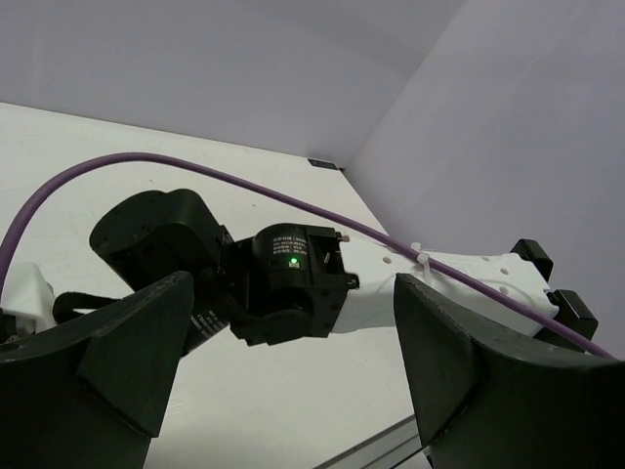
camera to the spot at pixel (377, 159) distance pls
112.6 centimetres
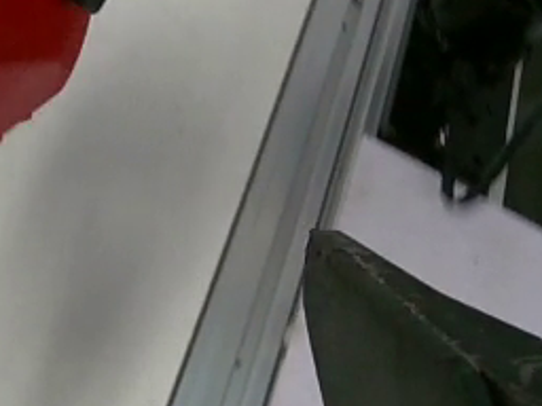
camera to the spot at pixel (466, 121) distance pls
49.8 centimetres
